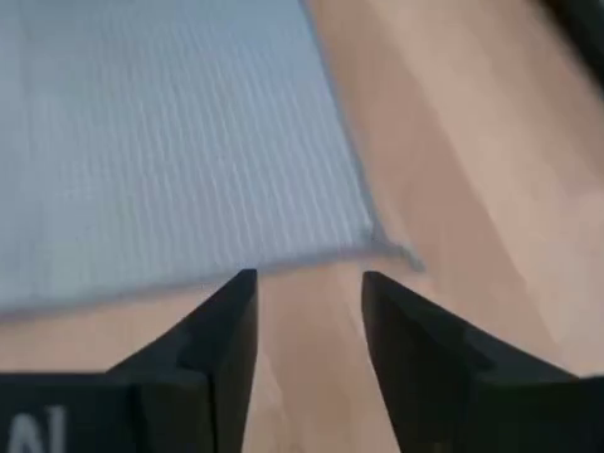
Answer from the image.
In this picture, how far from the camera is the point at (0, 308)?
approximately 0.220 m
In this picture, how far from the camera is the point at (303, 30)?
approximately 0.269 m
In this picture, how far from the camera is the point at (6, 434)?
approximately 0.035 m
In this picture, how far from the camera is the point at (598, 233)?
approximately 0.233 m
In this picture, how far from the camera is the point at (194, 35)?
approximately 0.269 m
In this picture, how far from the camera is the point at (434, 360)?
approximately 0.068 m
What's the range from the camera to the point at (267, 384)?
approximately 0.211 m
